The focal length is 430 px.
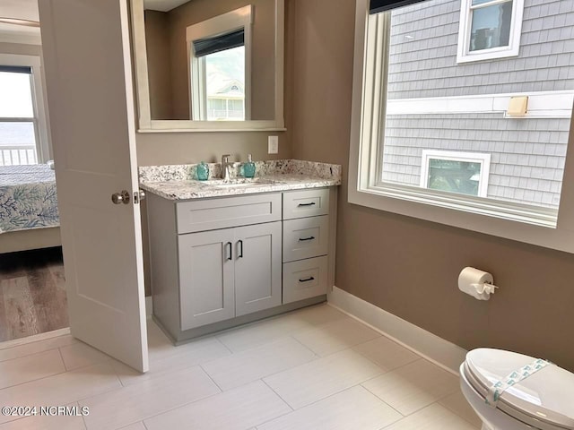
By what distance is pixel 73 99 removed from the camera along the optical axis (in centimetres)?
211

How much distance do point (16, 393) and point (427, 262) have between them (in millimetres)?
2116

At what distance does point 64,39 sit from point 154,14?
0.63 m

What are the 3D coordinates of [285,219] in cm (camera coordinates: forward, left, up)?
(266, 1, -3)

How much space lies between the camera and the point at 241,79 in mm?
2914

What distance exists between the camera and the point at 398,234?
2461 millimetres

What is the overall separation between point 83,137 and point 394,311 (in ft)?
6.40

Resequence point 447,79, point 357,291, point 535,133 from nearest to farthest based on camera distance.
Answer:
point 535,133
point 447,79
point 357,291

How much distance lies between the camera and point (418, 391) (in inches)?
81.0

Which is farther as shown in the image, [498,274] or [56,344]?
[56,344]

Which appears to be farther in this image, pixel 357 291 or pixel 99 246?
pixel 357 291

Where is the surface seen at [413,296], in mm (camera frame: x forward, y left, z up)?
(2422, -715, -462)

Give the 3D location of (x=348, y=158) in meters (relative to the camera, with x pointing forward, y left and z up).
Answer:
(2.73, -0.39, 0.36)

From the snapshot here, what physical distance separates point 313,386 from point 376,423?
0.36 meters

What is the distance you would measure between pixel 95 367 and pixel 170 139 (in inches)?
54.0

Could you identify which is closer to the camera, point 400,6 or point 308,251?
point 400,6

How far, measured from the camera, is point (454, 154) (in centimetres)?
221

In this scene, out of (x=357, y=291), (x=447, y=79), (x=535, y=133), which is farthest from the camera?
(x=357, y=291)

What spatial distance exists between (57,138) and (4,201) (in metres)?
1.92

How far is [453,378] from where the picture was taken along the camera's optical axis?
2176 millimetres

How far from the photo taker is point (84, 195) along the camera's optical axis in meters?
2.21

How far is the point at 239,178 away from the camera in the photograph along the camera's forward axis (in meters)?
2.91

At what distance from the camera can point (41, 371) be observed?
218cm
